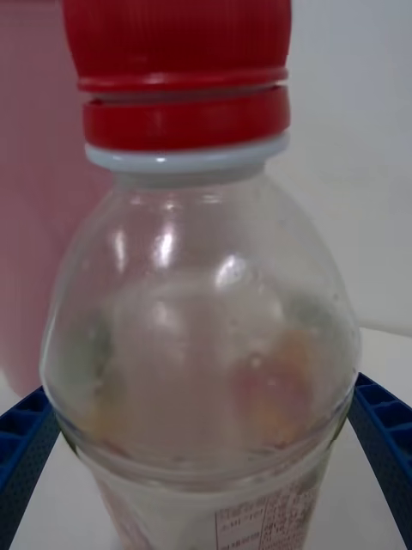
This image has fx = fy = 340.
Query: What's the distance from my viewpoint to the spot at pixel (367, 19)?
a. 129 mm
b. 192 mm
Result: b
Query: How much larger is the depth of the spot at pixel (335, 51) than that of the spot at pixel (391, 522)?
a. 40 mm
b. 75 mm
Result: a
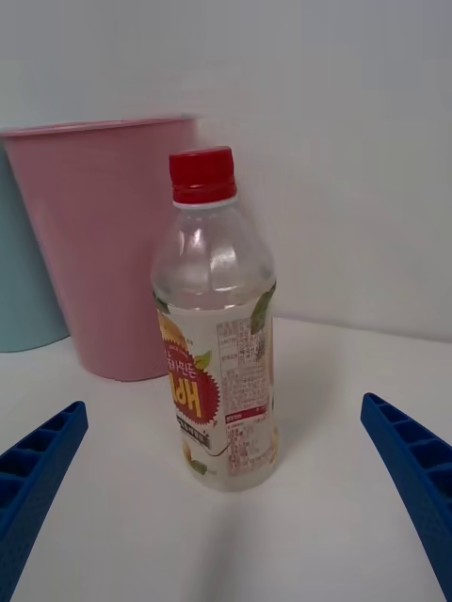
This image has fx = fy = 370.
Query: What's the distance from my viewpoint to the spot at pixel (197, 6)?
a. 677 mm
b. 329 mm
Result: b
